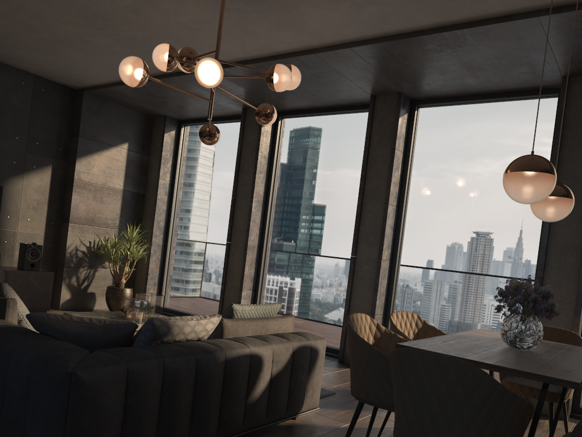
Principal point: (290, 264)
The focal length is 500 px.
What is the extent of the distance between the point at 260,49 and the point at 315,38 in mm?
649

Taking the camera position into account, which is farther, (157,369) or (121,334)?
(121,334)

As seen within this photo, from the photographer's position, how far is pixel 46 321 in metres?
2.44

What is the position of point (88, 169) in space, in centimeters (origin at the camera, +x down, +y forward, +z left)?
(-133, 704, 283)

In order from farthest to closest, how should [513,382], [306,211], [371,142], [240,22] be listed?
[306,211], [371,142], [240,22], [513,382]

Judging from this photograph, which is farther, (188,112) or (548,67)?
(188,112)

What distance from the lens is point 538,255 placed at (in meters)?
4.75

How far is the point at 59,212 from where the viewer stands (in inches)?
274

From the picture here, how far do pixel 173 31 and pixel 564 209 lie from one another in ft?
12.1

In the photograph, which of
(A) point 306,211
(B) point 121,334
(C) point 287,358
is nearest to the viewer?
(B) point 121,334

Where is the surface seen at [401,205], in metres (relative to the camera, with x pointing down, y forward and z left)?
(-0.65, 5.59, -1.23)

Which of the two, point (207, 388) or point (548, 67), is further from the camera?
point (548, 67)

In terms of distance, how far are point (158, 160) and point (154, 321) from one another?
569 cm

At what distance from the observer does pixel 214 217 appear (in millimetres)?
7313

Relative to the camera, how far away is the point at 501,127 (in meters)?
5.06

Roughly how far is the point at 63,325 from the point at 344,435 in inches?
73.6

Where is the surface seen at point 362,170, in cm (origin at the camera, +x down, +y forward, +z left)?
(-104, 560, -80)

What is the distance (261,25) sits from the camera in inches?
170

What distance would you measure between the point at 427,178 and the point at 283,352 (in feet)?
10.4

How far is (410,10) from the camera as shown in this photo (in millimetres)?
3765

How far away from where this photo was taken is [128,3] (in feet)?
13.8

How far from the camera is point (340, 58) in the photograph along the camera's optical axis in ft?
15.4

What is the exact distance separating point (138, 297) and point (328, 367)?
208cm
